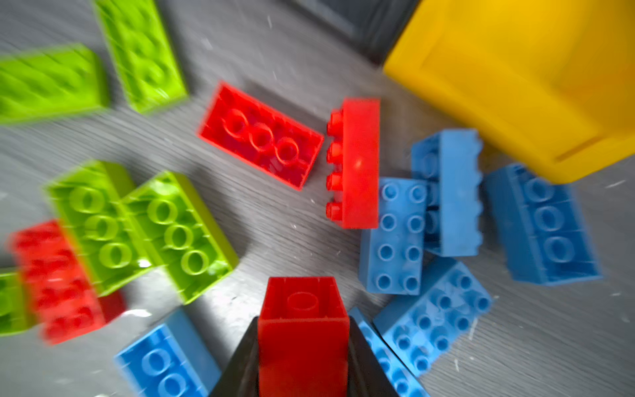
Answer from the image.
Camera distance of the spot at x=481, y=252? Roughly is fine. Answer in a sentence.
The spot at x=481, y=252 is at a depth of 152 mm.
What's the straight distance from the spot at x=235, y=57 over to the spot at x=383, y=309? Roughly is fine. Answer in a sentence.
Measured in 3D, the distance from the spot at x=235, y=57 to the spot at x=383, y=309 is 183 mm.
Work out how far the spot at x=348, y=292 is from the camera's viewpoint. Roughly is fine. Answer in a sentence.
Along the camera's viewing axis, the spot at x=348, y=292 is 149 mm out.
